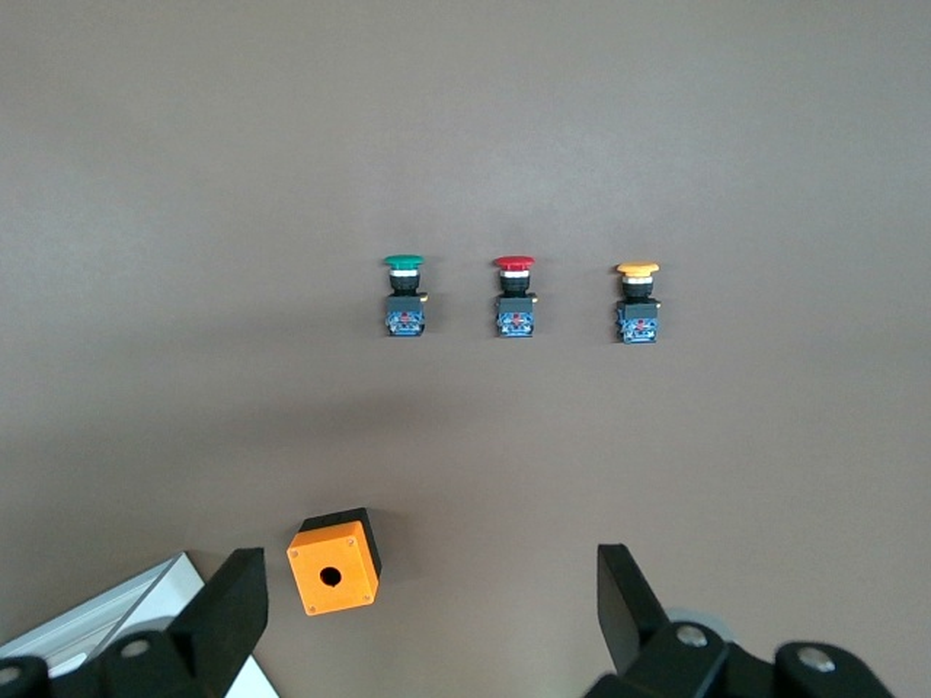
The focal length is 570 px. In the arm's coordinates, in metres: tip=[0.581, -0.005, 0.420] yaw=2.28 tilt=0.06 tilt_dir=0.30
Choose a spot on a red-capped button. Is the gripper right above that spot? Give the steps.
Red-capped button: at (518, 262)
Going straight down, the gripper lands at: (464, 338)
Offset right in the image ~ 0.053 m
Offset up in the image ~ 0.077 m
Image right, in the arm's axes = (cos(yaw), sin(yaw)) = (cos(2.28), sin(2.28)) = (-0.651, 0.759)
Image up, in the arm's axes = (-sin(yaw), cos(yaw)) = (-0.759, -0.651)
Move = offset right * image right + offset up * image up = 0.053 * (-0.651, 0.759) + 0.077 * (-0.759, -0.651) = (-0.093, -0.010) m
Goal = tip + move = (0.581, -0.005) + (-0.093, -0.010) = (0.488, -0.015) m
Length of the move = sqrt((-0.093)**2 + (-0.010)**2) = 0.094 m
Lined up (within 0.02 m)? 0.094 >= 0.02, so no
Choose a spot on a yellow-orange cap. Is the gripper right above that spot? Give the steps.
Yellow-orange cap: at (637, 269)
Going straight down, the gripper lands at: (464, 338)
Offset right in the image ~ 0.168 m
Offset up in the image ~ 0.069 m
Image right, in the arm's axes = (cos(yaw), sin(yaw)) = (cos(2.28), sin(2.28)) = (-0.651, 0.759)
Image up, in the arm's axes = (-sin(yaw), cos(yaw)) = (-0.759, -0.651)
Move = offset right * image right + offset up * image up = 0.168 * (-0.651, 0.759) + 0.069 * (-0.759, -0.651) = (-0.162, 0.083) m
Goal = tip + move = (0.581, -0.005) + (-0.162, 0.083) = (0.419, 0.078) m
Length of the move = sqrt((-0.162)**2 + 0.083**2) = 0.182 m
Lined up (within 0.02 m)? 0.182 >= 0.02, so no
